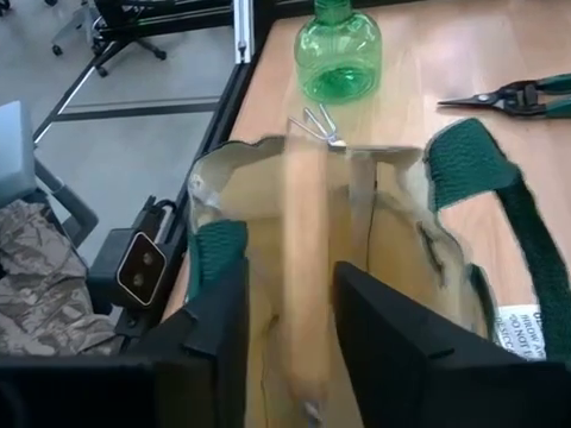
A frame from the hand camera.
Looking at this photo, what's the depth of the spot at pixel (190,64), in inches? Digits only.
86.6
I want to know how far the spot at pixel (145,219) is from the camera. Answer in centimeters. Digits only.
29.5
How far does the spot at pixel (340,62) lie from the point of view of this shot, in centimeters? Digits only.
37.8
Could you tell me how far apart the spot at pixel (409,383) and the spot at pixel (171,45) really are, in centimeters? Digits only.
268.2
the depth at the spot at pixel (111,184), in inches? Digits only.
66.1
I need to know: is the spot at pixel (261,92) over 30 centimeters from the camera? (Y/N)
Y.
